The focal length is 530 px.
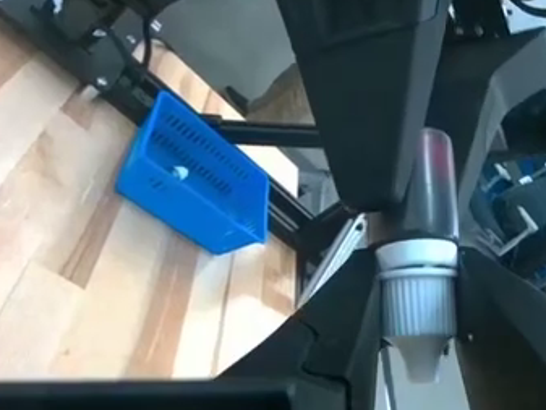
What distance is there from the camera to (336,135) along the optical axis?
10.4cm

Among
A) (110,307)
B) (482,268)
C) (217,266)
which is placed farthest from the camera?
(217,266)

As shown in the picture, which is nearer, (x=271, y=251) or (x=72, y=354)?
(x=72, y=354)

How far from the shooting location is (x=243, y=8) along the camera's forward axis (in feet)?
11.883

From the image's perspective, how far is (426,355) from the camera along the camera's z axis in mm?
94

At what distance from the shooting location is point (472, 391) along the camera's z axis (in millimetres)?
83

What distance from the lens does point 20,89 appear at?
496 millimetres

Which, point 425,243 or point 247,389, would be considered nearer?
point 247,389

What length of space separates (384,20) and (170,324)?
0.410 meters

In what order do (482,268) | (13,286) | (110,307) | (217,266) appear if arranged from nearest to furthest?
(482,268), (13,286), (110,307), (217,266)

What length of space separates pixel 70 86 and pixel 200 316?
0.845 feet

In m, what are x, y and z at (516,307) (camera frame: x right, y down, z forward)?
(0.035, 0.015, 0.073)

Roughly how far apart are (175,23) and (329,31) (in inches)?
109.92

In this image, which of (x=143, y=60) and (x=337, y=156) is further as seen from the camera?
(x=143, y=60)

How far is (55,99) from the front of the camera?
52.4 centimetres

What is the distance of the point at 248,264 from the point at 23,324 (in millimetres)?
264

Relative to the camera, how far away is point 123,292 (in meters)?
0.458

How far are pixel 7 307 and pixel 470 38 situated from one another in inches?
13.53

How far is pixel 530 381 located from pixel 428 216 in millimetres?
44

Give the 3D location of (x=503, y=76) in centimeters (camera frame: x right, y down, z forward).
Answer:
(6.6, -3.7, 14.0)

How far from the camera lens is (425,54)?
10.2cm

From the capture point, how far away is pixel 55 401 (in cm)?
3.9

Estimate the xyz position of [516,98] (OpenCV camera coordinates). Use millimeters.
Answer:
(73, -32, 148)
